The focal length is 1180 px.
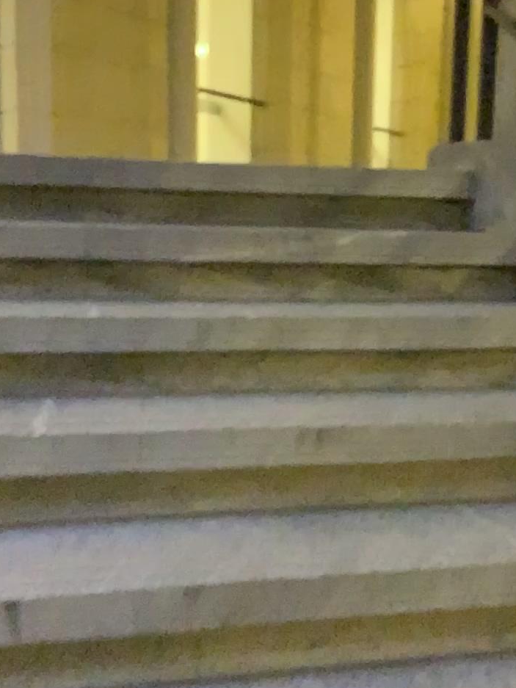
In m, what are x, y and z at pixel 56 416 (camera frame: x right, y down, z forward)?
(-0.32, 0.12, 1.89)

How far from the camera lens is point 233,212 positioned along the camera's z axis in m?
2.89

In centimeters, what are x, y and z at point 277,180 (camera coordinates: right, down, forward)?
(5, -44, 317)

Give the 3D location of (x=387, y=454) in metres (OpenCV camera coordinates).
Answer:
(0.22, 0.19, 1.97)

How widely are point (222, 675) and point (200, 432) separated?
1.43 ft

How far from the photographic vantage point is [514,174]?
312 cm

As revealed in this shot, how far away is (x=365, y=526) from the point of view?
1.87 meters

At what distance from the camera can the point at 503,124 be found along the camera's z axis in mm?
3352

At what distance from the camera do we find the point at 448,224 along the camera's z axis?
2.93 metres

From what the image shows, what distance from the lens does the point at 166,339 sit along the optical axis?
2.20 meters

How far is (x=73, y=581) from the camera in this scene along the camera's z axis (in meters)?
1.65

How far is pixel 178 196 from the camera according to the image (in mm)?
2948

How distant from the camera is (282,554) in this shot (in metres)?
1.77
